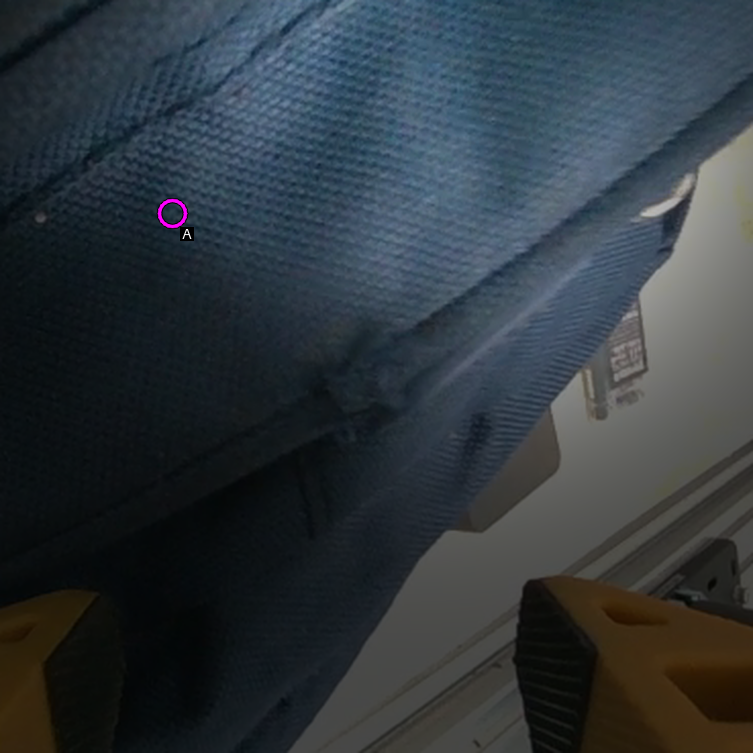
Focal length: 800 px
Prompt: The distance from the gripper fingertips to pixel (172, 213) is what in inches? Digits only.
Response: 2.0

